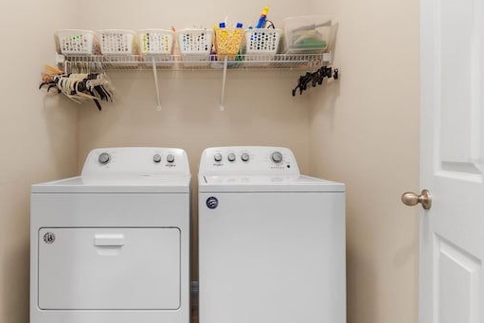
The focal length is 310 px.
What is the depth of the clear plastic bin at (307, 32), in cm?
177.8
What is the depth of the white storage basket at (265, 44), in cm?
180.2
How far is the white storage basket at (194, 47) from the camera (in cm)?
178.4
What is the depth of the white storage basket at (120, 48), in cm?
180.4
